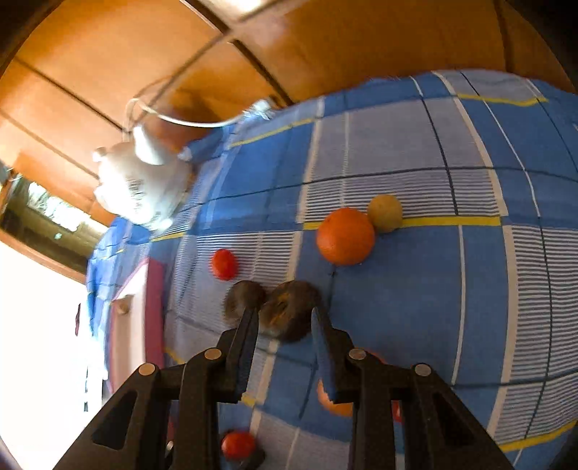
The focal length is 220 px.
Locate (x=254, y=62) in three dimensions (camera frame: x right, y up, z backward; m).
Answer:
(-0.046, 0.288, -0.243)

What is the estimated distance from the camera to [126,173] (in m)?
0.269

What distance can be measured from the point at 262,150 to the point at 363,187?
0.162m

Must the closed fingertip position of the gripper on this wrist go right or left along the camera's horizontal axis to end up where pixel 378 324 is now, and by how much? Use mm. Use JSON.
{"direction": "right", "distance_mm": 59}

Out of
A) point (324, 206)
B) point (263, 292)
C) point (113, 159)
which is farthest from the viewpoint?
point (113, 159)

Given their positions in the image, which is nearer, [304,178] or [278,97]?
[304,178]

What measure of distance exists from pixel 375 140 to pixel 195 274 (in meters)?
0.243

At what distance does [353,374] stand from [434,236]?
0.111 m

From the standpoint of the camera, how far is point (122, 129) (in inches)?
15.19

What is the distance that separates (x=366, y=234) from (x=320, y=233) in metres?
0.031

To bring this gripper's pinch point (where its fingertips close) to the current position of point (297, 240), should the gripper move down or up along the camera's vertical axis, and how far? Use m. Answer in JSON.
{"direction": "up", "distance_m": 0.046}

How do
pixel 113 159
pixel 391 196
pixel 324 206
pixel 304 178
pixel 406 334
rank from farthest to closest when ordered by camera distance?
pixel 113 159 > pixel 304 178 > pixel 324 206 > pixel 391 196 > pixel 406 334

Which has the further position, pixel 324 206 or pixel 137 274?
pixel 137 274

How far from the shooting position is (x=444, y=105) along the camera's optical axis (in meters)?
0.146

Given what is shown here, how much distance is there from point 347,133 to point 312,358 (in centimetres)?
21.5

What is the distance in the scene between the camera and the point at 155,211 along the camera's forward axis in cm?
32.7

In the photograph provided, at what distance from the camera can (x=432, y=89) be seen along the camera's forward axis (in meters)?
0.158

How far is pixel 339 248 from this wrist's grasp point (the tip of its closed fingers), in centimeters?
5.2

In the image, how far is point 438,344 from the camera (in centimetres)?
10.2

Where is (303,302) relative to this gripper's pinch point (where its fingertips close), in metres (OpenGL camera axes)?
(0.011, 0.006, -0.006)

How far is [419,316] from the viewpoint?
117mm

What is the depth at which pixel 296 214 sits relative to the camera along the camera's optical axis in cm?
20.1

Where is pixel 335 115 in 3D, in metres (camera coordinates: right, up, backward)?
(0.062, 0.165, -0.226)

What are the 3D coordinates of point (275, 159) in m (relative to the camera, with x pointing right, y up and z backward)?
(-0.010, 0.111, -0.250)

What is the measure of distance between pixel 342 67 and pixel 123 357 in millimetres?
608

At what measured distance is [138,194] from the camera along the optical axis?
29.2cm
